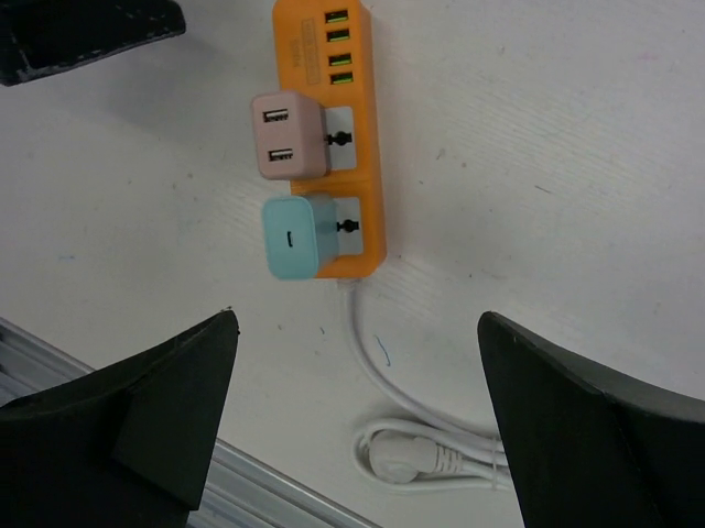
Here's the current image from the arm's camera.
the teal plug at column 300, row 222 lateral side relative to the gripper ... left
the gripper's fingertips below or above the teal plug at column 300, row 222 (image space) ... below
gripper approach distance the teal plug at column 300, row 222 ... 7.2cm
